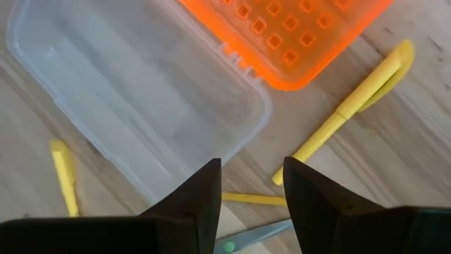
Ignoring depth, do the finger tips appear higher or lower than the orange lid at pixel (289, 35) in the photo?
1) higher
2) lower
2)
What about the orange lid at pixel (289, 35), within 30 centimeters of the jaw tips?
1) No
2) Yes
2)
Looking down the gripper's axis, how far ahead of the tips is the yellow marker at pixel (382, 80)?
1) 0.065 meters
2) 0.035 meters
1)
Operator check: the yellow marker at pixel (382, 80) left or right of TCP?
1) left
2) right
2)
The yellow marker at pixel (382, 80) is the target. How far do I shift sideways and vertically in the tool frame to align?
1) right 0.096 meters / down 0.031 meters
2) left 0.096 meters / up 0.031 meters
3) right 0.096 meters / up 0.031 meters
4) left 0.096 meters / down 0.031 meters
3)
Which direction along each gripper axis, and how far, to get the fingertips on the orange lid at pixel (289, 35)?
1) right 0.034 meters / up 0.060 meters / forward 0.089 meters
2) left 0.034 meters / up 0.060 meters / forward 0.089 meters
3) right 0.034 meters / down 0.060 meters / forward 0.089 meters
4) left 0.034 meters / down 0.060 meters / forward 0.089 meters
1)
